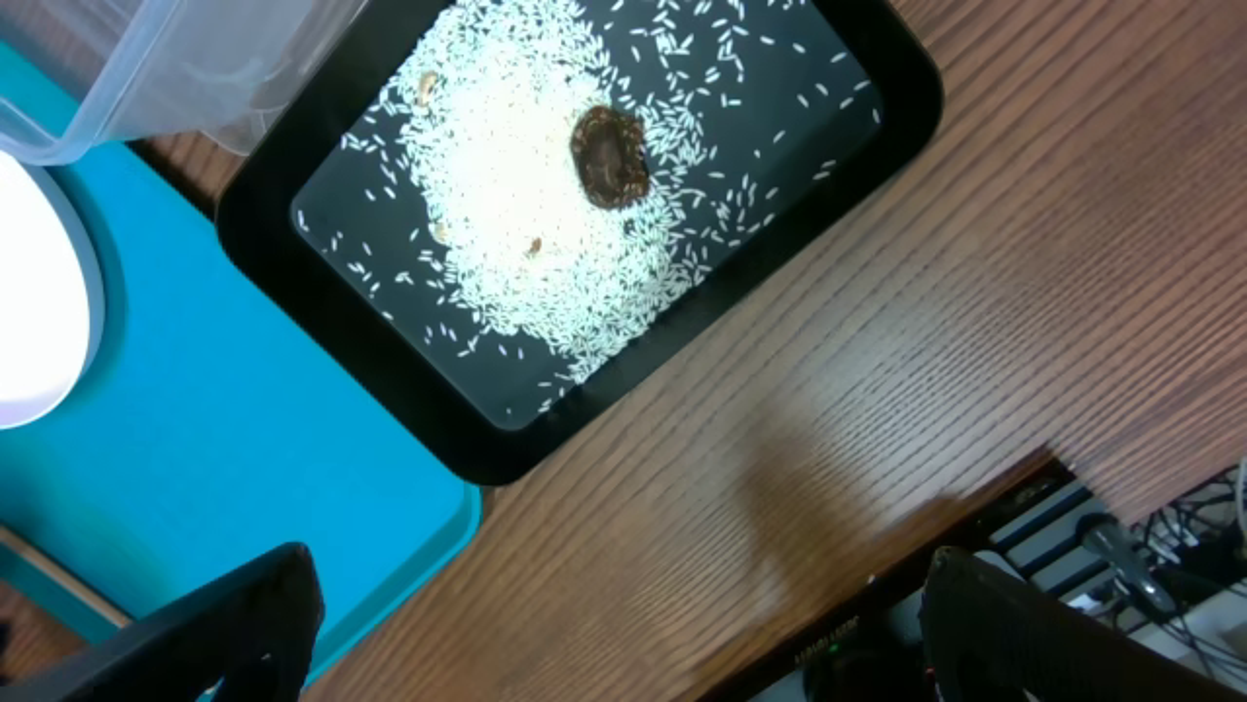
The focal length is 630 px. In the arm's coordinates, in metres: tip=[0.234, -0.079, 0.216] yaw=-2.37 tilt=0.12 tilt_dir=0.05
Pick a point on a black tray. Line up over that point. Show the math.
Black tray: pixel (449, 396)
Spot straight below the gripper: (661, 260)
Error right in the picture ≈ -0.111 m
Error up in the picture ≈ -0.076 m
Picture right, in the arm's axes = (cos(yaw), sin(yaw)) = (cos(-2.37), sin(-2.37)) = (-0.717, -0.697)
Picture up, in the arm's axes = (-sin(yaw), cos(yaw)) = (0.697, -0.717)
Move = error right × picture right + error up × picture up = -0.111 × (-0.717, -0.697) + (-0.076) × (0.697, -0.717) = (0.027, 0.132) m
Target = tip + move = (0.234, -0.079) + (0.027, 0.132) = (0.261, 0.053) m
Distance to move = √(0.027² + 0.132²) = 0.135 m
Already lined up (within 0.02 m)? 0.135 ≥ 0.02, so no
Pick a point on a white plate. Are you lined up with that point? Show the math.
White plate: pixel (49, 270)
Spot straight below the gripper: (661, 260)
Error right in the picture ≈ -0.326 m
Error up in the picture ≈ -0.012 m
Picture right, in the arm's axes = (cos(yaw), sin(yaw)) = (cos(-2.37), sin(-2.37)) = (-0.717, -0.697)
Picture up, in the arm's axes = (-sin(yaw), cos(yaw)) = (0.697, -0.717)
Move = error right × picture right + error up × picture up = -0.326 × (-0.717, -0.697) + (-0.012) × (0.697, -0.717) = (0.225, 0.236) m
Target = tip + move = (0.234, -0.079) + (0.225, 0.236) = (0.459, 0.157) m
Distance to move = √(0.225² + 0.236²) = 0.326 m
Lined up (within 0.02 m)? 0.326 ≥ 0.02, so no
